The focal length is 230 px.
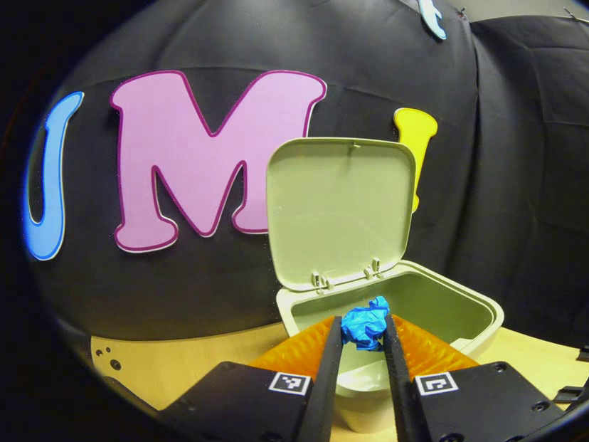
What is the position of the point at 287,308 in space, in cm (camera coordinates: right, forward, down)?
(-1.3, 23.8, 10.9)

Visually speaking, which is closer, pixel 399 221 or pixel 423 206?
pixel 399 221

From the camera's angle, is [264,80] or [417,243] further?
[417,243]

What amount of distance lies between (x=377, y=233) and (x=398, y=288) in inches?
4.44

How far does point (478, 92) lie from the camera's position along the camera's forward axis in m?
0.491

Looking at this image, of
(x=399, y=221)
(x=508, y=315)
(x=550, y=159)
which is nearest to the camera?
(x=399, y=221)

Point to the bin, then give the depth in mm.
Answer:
(472,310), 184 mm

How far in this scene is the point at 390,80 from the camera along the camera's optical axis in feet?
1.204

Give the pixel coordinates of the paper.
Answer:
[364, 323]

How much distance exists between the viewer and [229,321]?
17.20 inches

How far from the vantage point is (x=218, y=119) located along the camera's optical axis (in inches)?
11.62

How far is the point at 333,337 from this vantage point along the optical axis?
0.109 m

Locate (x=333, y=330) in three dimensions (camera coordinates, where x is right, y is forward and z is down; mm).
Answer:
(19, 118, 73)

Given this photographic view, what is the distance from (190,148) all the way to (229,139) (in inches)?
2.42

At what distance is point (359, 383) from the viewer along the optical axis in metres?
0.306

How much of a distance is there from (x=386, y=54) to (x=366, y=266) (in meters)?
0.489

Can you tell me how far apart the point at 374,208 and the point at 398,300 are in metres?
0.182

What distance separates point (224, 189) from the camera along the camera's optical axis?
13.34 inches

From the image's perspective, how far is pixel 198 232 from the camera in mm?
345
